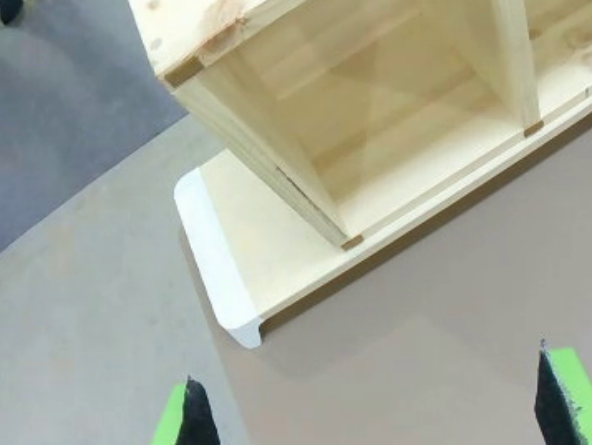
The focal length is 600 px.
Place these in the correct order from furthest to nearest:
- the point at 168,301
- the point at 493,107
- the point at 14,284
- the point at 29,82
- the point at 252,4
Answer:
the point at 29,82
the point at 14,284
the point at 168,301
the point at 493,107
the point at 252,4

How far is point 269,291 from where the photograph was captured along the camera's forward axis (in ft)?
1.819

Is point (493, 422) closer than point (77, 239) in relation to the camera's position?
Yes

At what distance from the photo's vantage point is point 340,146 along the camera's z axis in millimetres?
560

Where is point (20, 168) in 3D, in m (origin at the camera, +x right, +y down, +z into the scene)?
(-1.112, -0.212, 2.249)

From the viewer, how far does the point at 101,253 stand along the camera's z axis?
1880 millimetres

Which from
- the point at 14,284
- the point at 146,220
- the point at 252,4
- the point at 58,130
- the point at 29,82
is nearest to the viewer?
the point at 252,4

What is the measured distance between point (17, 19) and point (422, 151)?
114.37 inches

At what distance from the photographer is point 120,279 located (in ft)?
5.922

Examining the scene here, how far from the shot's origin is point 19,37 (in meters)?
2.675

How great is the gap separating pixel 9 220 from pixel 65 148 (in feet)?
1.180

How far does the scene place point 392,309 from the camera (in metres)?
0.555

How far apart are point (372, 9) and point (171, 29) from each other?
30.1cm

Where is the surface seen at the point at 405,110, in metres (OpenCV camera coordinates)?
(0.102, -0.104, 0.546)

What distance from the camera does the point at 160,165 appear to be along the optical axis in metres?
1.918

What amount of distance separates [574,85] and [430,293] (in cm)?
23.1

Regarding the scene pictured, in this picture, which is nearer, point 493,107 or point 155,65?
point 155,65

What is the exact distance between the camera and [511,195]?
0.546m

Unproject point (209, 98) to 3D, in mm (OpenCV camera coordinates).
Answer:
(-48, -69, 328)

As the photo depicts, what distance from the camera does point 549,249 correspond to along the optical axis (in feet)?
1.683

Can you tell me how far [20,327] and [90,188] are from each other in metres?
0.546

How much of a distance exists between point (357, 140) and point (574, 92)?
8.08 inches
